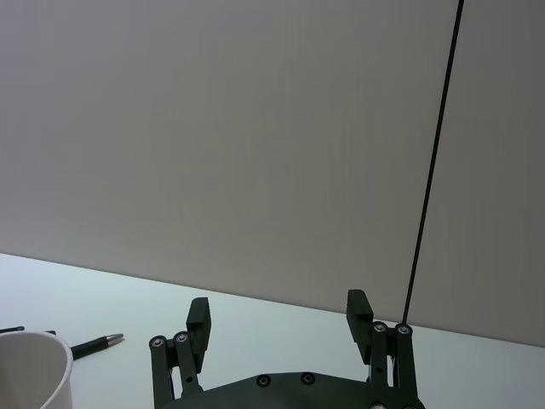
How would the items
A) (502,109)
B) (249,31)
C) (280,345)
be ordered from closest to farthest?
(502,109), (249,31), (280,345)

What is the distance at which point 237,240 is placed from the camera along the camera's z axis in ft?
1.402

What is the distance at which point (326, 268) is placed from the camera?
0.406m

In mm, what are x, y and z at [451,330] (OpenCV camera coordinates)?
(211, 147, 389)

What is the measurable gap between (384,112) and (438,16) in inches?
3.58

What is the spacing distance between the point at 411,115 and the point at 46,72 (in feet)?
1.435

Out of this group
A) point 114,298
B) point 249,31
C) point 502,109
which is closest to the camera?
point 502,109

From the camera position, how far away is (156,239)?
461mm

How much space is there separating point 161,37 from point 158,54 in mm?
19

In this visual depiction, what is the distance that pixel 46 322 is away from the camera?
40.0 centimetres

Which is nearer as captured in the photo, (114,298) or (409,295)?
(409,295)

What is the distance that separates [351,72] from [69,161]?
38.4cm

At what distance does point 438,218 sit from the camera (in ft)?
1.148

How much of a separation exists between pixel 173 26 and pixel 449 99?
290 mm

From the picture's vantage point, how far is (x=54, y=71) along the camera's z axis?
1.362 feet

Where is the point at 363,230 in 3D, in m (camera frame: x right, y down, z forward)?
(0.103, 0.029, 0.377)

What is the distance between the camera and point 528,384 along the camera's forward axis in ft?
1.085

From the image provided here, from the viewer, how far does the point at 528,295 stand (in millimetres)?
350

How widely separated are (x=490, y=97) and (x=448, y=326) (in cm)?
25.5

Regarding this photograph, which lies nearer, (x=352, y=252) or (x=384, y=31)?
(x=384, y=31)

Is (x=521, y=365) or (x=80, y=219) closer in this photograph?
(x=521, y=365)

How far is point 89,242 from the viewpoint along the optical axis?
1.624 ft

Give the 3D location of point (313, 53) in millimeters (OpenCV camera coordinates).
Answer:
(42, -149, 329)
